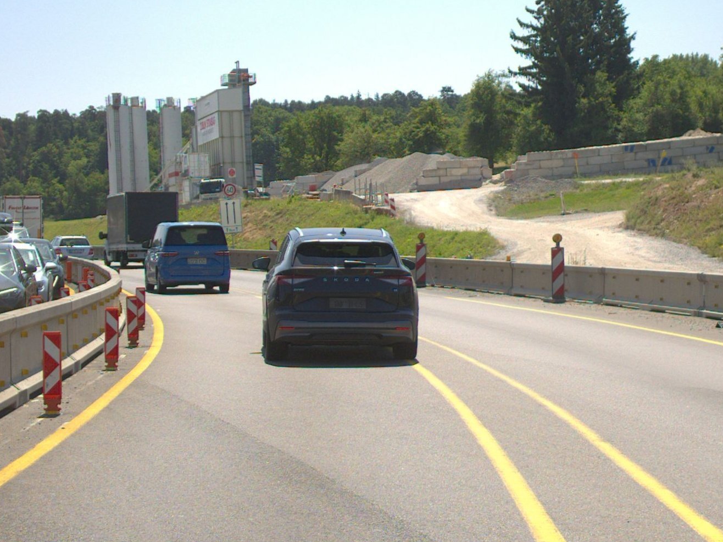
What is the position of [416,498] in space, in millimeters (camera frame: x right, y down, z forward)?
(317, 1309, 10884)

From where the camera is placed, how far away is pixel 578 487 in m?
11.4

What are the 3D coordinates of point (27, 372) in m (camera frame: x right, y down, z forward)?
(-2.95, 0.89, 16.76)

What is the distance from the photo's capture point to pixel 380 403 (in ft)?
55.5

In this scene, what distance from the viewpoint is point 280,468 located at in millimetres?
12330

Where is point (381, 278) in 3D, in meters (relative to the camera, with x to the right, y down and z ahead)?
(0.22, 0.09, 21.22)

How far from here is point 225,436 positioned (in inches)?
560

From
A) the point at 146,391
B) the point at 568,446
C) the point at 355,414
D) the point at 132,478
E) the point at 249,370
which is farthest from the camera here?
the point at 249,370

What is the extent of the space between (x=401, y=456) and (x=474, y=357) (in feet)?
33.6

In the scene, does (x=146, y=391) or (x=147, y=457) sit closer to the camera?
(x=147, y=457)

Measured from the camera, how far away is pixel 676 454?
1302 centimetres

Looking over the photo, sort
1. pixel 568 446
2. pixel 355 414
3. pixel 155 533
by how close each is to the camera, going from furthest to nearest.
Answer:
pixel 355 414
pixel 568 446
pixel 155 533

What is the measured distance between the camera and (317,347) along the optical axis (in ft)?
71.0

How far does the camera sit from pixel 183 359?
23.0 m

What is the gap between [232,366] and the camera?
2175 centimetres

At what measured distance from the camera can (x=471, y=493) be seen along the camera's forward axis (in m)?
11.2

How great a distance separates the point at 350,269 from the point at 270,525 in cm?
1131

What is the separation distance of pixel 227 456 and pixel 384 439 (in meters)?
1.42

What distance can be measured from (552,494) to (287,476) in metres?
1.80

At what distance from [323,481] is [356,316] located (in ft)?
31.8

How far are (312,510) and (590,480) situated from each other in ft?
6.91

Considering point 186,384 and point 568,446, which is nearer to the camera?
point 568,446

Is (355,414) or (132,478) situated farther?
(355,414)
